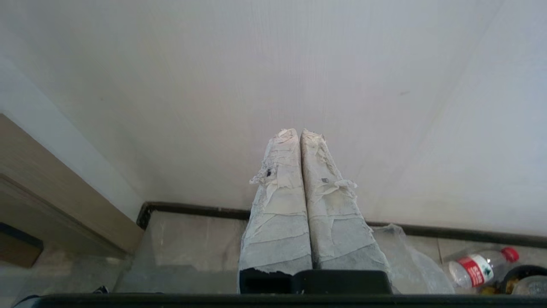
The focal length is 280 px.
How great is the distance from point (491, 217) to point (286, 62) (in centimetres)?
62.9

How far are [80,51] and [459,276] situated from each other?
2.910 feet

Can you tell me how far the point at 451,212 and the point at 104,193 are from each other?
81.2 centimetres

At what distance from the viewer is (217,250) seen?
2.427 feet

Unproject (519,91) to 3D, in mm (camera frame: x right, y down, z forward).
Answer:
(326, -85, 363)

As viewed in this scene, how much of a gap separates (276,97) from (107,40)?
0.251 meters

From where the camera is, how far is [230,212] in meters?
0.794

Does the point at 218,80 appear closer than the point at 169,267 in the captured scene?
Yes

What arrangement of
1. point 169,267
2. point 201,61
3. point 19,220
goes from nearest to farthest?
1. point 201,61
2. point 19,220
3. point 169,267

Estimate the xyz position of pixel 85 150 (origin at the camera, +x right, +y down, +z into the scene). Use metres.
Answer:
(-0.397, -0.010, 0.580)

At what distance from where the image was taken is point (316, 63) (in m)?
0.370

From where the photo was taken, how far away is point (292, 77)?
0.393 meters

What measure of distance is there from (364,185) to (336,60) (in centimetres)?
31.4

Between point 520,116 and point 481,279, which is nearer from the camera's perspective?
point 520,116

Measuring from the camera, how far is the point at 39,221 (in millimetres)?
555

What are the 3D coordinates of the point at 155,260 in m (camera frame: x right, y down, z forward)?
(-0.316, 0.281, 0.735)

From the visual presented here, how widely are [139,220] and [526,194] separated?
92.5 cm

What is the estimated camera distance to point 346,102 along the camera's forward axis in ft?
1.365

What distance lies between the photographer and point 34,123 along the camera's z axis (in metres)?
0.473

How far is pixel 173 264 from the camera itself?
725mm

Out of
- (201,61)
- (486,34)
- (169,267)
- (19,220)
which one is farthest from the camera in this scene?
(169,267)

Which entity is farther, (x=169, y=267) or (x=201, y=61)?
(x=169, y=267)

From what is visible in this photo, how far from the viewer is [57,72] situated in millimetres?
443
